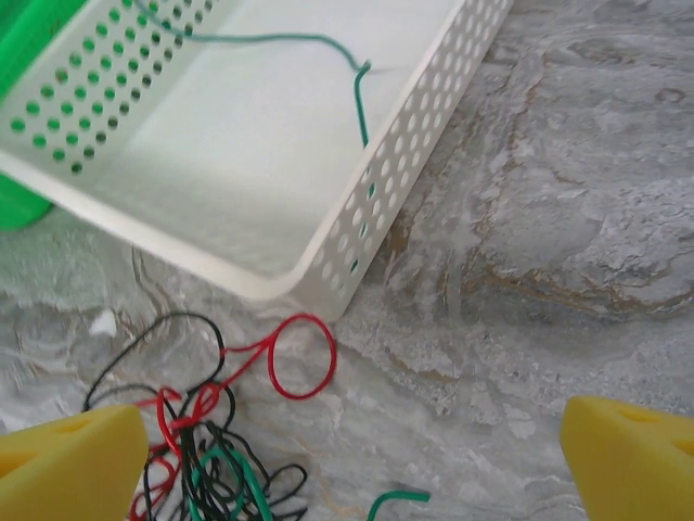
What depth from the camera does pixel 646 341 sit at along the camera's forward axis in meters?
0.196

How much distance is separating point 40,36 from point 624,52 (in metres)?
0.372

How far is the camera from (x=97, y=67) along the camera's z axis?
30.0 centimetres

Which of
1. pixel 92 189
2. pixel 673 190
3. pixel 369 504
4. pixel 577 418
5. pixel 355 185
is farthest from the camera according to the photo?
pixel 92 189

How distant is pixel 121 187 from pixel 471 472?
30.4cm

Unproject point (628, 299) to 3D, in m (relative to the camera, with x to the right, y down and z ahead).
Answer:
(0.137, 0.019, 0.205)

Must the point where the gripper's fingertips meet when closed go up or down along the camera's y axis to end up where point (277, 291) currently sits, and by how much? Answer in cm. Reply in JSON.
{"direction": "up", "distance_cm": 2.4}

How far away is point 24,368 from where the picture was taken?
27.8 cm

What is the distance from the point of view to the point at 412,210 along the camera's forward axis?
0.835 feet

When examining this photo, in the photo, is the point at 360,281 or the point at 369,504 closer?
the point at 369,504

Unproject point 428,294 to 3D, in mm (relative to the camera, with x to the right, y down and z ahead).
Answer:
(44, 18, 231)

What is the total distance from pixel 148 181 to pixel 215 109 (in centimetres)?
7.7

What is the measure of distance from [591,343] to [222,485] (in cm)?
19.2

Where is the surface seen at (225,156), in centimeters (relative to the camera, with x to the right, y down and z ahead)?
(-9.0, -7.6, 30.7)

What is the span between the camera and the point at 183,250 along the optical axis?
0.179 metres

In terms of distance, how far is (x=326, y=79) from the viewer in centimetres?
31.2

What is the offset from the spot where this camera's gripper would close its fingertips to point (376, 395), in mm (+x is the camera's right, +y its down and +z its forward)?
(13, 33, 123)

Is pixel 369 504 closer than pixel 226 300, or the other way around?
pixel 369 504

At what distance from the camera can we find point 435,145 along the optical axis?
0.269 meters

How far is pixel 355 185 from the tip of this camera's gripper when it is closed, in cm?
10.2

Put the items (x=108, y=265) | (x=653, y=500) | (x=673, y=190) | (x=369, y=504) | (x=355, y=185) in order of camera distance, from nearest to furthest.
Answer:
(x=653, y=500) → (x=355, y=185) → (x=369, y=504) → (x=673, y=190) → (x=108, y=265)

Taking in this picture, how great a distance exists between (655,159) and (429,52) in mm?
143

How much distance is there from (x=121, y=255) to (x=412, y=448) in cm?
23.3

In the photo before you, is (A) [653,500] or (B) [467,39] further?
(B) [467,39]

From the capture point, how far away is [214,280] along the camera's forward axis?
0.555 feet

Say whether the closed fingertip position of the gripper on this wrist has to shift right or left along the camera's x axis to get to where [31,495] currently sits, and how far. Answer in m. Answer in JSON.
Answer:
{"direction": "left", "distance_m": 0.048}

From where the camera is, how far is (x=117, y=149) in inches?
13.08
